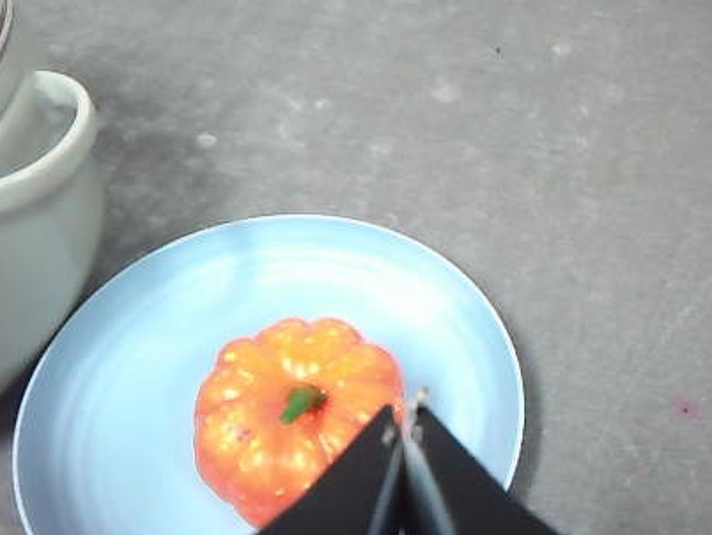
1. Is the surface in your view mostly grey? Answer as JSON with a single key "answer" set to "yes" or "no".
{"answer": "yes"}
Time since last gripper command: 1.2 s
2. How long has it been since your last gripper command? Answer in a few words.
1.2 seconds
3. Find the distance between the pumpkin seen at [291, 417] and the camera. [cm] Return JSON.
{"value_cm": 27.1}
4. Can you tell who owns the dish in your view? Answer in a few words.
No, I can't tell that.
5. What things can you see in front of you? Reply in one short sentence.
I see a small orange pumpkin on a light blue plate, part of a pale pot-like container with a handle, and dark gripper fingers on a grey surface.
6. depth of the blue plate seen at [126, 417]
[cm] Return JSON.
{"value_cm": 34.4}
